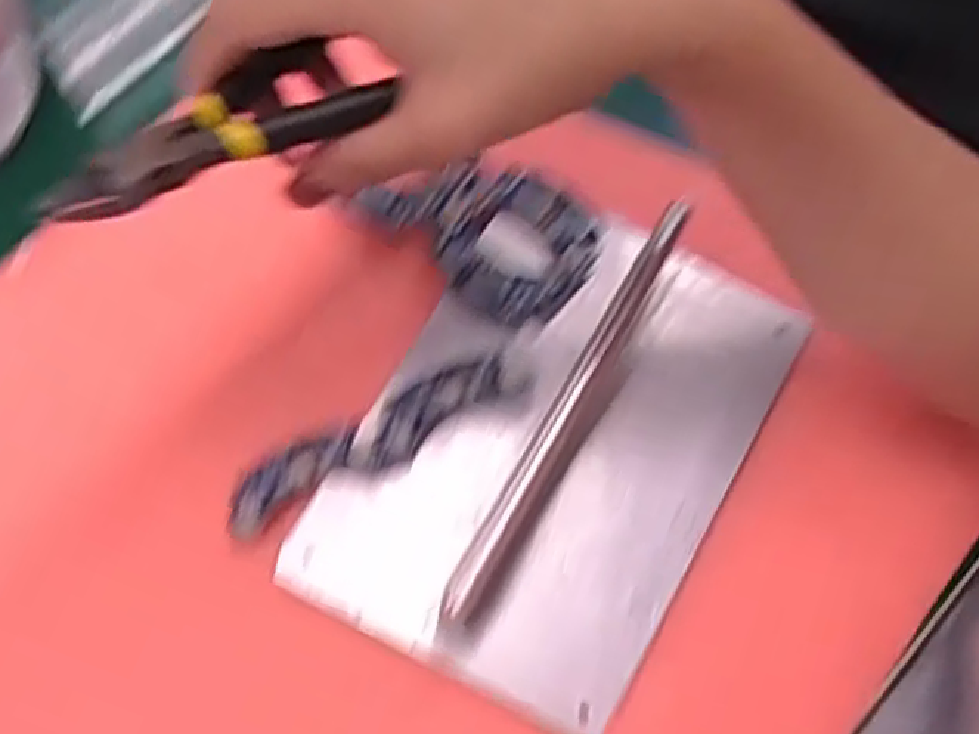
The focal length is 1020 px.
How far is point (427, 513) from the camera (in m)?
0.41
